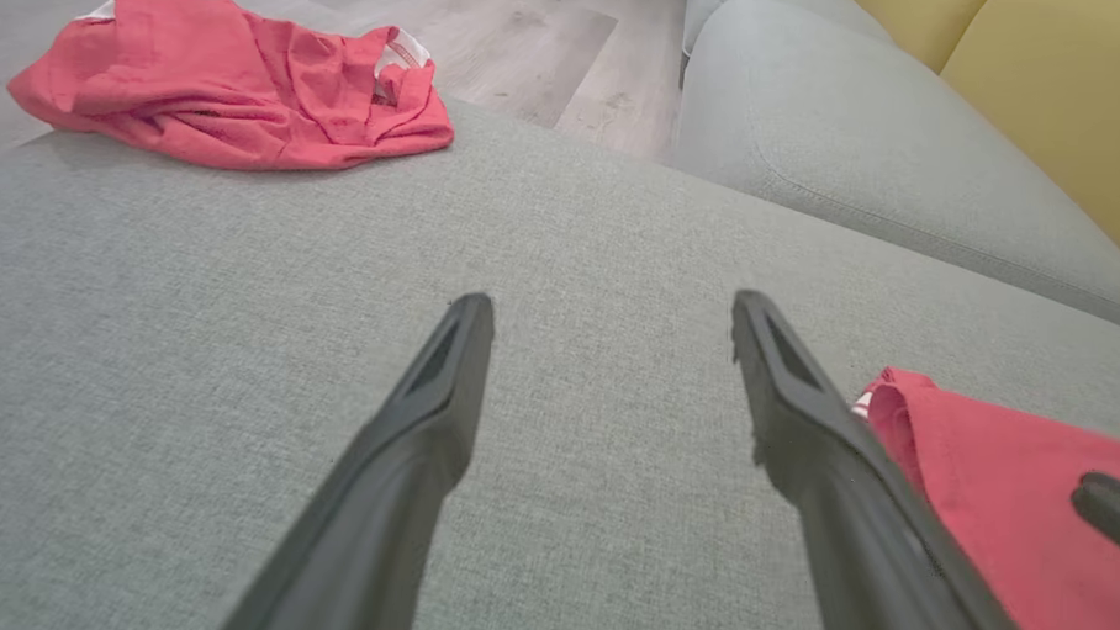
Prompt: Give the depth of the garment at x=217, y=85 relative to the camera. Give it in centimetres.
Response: 32.2 cm

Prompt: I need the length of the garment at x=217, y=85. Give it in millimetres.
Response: 227 mm

